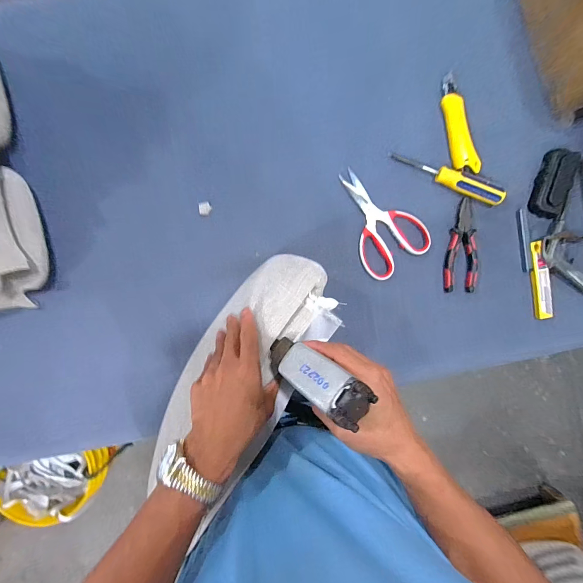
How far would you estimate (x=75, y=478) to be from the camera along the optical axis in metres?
0.94

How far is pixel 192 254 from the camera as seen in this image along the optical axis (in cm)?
53.4

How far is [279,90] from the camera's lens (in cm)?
50.5

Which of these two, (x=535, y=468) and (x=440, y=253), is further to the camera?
(x=535, y=468)

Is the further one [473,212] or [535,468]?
[535,468]

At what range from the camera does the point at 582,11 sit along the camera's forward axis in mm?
435

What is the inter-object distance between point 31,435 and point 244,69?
29.35 inches

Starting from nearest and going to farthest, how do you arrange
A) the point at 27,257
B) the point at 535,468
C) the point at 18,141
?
the point at 27,257 < the point at 18,141 < the point at 535,468

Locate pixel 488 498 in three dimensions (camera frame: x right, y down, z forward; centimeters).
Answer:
(90.1, 94.7, 136.1)

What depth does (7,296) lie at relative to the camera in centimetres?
45.8

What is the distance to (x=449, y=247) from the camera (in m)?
0.53

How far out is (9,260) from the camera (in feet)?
1.42

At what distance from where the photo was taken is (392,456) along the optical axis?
282mm

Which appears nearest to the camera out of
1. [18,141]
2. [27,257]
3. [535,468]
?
[27,257]

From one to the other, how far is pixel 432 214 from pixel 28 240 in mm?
638

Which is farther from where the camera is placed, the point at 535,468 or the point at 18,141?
the point at 535,468

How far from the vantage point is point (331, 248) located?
1.739ft

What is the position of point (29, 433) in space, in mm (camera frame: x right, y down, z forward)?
(-487, 266, 565)

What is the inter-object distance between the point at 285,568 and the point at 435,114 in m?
0.63

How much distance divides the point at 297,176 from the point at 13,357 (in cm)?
58.6

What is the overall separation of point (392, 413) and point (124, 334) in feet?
1.52

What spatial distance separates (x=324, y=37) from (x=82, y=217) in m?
0.49

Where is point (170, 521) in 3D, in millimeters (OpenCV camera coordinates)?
(-104, 199, 257)
